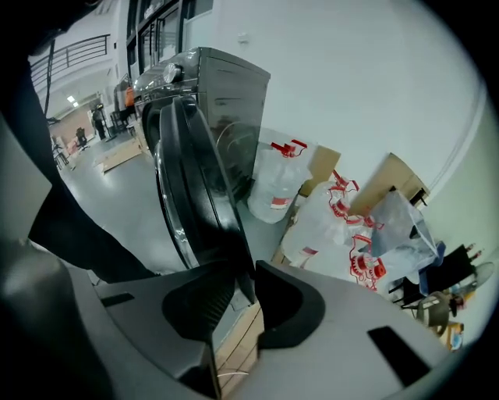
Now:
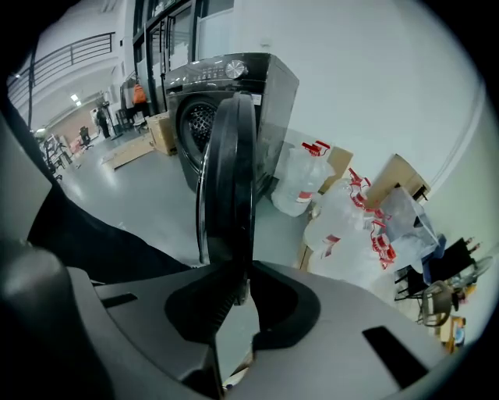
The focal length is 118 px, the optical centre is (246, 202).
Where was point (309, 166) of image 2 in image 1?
[280, 169]
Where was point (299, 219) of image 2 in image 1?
[276, 226]
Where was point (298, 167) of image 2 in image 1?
[269, 170]
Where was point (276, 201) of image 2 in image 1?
[251, 206]
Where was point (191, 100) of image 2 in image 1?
[151, 107]
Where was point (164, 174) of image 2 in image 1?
[147, 178]
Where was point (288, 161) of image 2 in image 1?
[260, 163]
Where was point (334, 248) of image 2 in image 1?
[309, 261]
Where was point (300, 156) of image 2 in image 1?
[271, 158]
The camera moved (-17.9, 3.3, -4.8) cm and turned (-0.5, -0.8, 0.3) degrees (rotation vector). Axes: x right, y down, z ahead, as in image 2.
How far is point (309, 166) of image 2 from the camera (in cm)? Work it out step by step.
Match in image 1: (280, 169)
Lens distortion: too large to triangulate
Estimated depth: about 60.5 cm
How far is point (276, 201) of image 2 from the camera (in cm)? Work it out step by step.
Match in image 1: (251, 206)
Lens distortion: small
With the camera's turn undone = (251, 206) rotated by (0.5, 0.8, -0.3) degrees = (253, 205)
Parallax in x = 253 - 276 = -23 px
Pixels from centre = 253 - 246 = 7 px
Depth = (focal length * move right - pixels from centre * move ahead) / parallax = (118 * (-17.9) - 7 * (-4.8)) / (-23) = (-2112.2 - (-33.6)) / (-23) = -2078.6 / (-23) = 90.4 cm
